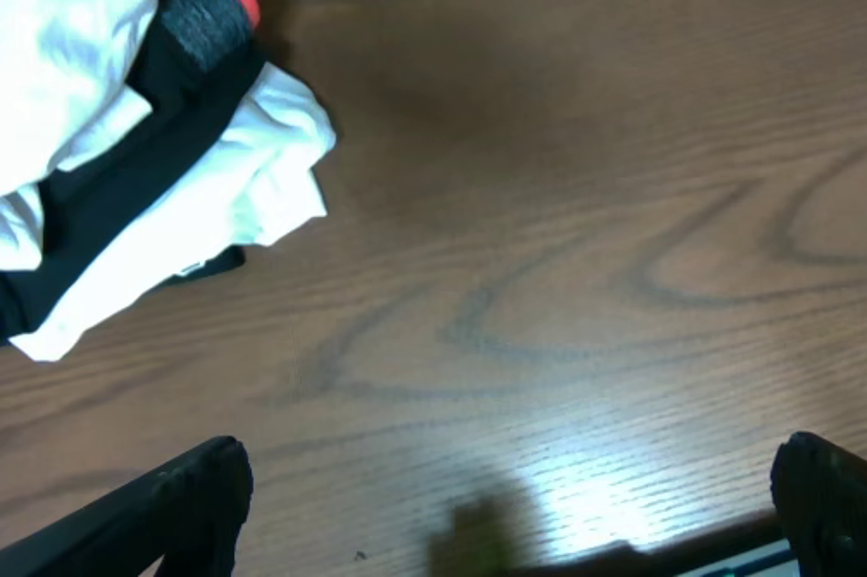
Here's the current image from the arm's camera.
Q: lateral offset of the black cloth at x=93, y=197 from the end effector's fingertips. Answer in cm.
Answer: Left by 19.5 cm.
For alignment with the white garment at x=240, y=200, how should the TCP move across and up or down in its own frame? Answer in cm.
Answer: Left by 15.0 cm; down by 3.0 cm.
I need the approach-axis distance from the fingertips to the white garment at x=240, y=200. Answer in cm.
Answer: 22.0 cm.
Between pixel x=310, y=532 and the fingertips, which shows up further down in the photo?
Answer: Pixel x=310, y=532.
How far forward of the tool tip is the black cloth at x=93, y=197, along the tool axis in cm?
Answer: 17.4 cm.
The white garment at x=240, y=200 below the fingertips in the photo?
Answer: No.
